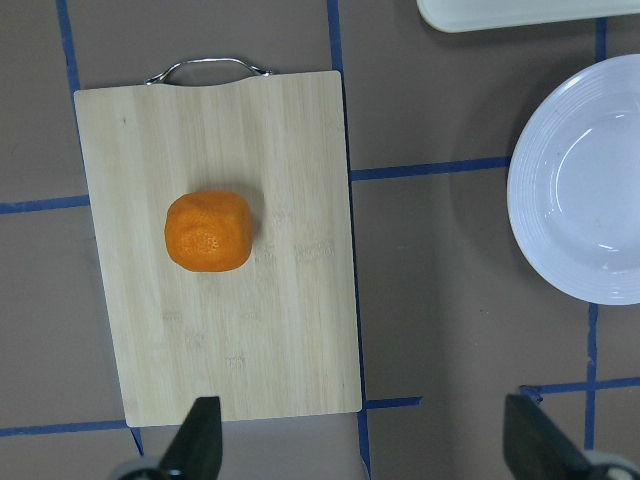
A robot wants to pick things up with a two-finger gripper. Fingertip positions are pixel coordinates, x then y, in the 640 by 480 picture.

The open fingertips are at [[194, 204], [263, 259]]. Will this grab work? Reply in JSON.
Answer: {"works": false, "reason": "finger_hits_object"}

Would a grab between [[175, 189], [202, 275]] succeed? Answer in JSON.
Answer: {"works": true}

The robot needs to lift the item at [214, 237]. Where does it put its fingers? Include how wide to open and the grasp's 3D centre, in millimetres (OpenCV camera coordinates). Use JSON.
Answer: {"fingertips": [[159, 230], [261, 229]], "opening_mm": 90, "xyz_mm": [-100, -8, 406]}

